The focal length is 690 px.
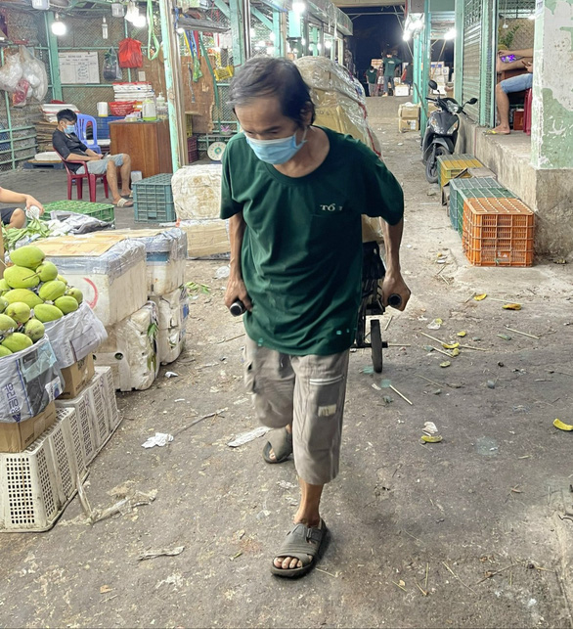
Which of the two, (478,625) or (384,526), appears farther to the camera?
(384,526)

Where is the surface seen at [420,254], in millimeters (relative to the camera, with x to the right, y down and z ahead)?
(1399, -621, 7227)

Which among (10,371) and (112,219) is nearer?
(10,371)

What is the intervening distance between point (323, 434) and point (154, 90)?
15174 millimetres

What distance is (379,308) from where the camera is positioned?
13.2 feet

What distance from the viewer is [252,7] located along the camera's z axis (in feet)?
49.9

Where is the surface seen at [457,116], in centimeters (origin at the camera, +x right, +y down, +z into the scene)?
(293, -339, 1191)

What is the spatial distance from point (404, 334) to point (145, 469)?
235 cm

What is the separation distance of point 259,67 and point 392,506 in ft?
6.18

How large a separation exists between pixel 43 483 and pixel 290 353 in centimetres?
128

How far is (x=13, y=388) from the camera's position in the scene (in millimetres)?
2814

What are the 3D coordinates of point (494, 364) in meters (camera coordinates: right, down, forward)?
(1.33, 0.32, 4.46)

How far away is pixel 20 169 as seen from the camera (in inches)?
596

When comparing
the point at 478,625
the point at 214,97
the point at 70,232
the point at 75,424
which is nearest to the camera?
the point at 478,625

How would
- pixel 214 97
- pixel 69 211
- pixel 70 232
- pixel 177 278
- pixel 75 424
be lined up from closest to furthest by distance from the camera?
1. pixel 75 424
2. pixel 177 278
3. pixel 70 232
4. pixel 69 211
5. pixel 214 97

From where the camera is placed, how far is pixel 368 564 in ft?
8.67

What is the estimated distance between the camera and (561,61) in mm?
6113

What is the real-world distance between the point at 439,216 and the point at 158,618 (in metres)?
7.42

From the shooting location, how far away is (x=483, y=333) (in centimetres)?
499

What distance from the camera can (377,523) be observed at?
2887mm

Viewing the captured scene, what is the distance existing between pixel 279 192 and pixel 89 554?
5.34 feet

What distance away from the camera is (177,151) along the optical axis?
8484 mm
